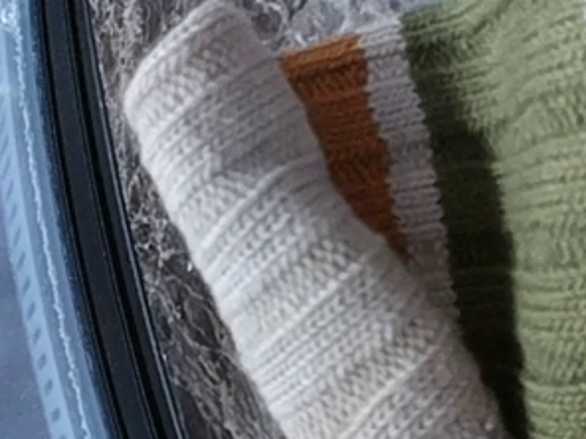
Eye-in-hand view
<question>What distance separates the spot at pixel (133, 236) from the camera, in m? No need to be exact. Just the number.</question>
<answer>0.18</answer>
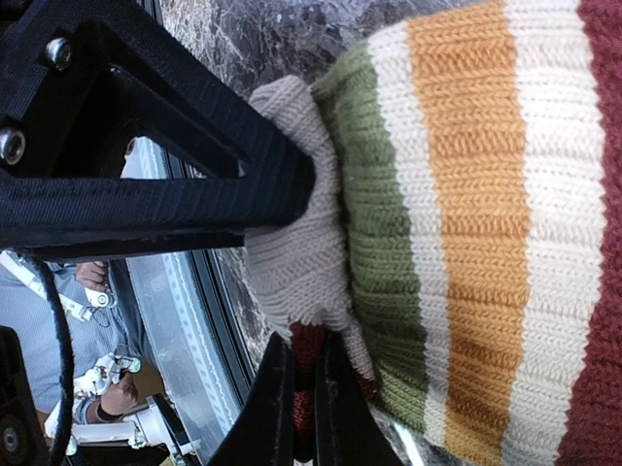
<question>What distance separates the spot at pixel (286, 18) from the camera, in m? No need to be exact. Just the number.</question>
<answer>0.09</answer>
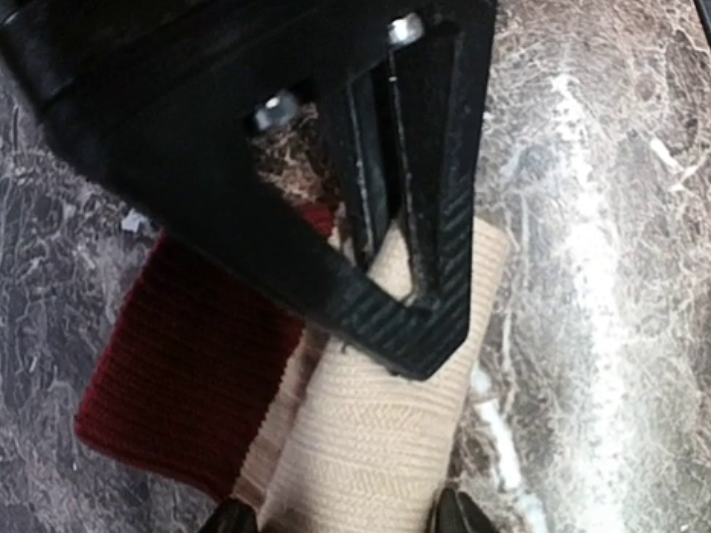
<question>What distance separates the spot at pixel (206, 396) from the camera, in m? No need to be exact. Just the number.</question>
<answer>0.12</answer>
